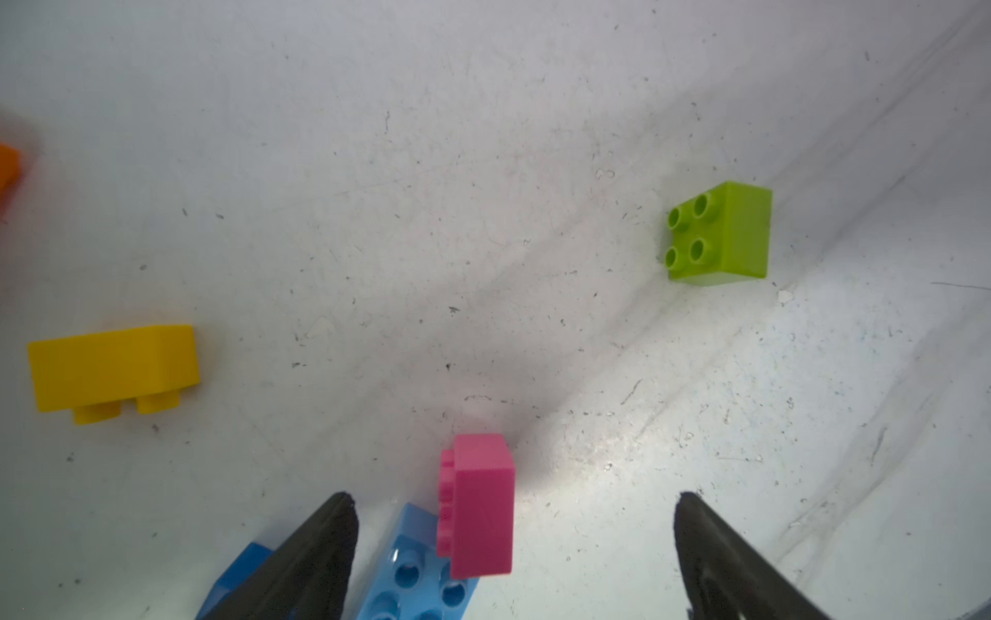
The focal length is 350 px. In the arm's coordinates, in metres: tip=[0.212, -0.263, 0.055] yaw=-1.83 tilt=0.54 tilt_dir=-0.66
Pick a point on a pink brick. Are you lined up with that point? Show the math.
Pink brick: pixel (476, 485)
Where the gripper would land: (504, 487)
Offset right in the image: about -0.009 m
Offset up in the image: about 0.001 m
Image right, in the arm's axes = (cos(yaw), sin(yaw)) = (cos(-1.83), sin(-1.83)) = (-0.256, -0.967)
Image up, in the arm's axes = (-sin(yaw), cos(yaw)) = (0.967, -0.256)
Move = offset right * image right + offset up * image up = -0.009 * (-0.256, -0.967) + 0.001 * (0.967, -0.256) = (0.003, 0.008) m
Goal = tip + move = (0.212, -0.263) + (0.003, 0.008) = (0.215, -0.255) m
Length of the move = sqrt(0.003^2 + 0.008^2) = 0.009 m
Lined up (within 0.02 m)? 0.009 < 0.02, so yes
